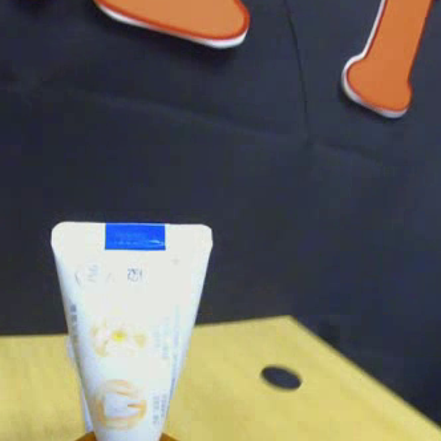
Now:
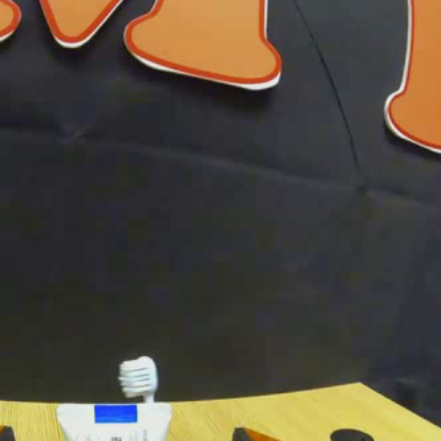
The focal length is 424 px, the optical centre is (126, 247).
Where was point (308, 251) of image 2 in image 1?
[249, 201]
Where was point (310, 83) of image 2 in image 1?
[274, 42]
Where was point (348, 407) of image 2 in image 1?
[279, 342]
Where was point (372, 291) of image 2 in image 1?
[306, 240]
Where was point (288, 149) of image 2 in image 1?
[242, 104]
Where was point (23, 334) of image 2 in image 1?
out of view
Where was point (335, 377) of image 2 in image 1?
[269, 312]
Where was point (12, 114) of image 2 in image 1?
out of view
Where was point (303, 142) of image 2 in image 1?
[257, 98]
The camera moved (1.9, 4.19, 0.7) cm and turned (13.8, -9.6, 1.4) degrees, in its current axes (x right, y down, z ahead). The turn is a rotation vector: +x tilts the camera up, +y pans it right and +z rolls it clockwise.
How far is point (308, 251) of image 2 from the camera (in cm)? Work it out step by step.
Same point in image 1: (249, 201)
Lens distortion: too large to triangulate
Estimated depth ≈ 44.4 cm
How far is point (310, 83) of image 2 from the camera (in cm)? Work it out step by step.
Same point in image 1: (274, 42)
Lens distortion: too large to triangulate
Estimated depth ≈ 38.3 cm
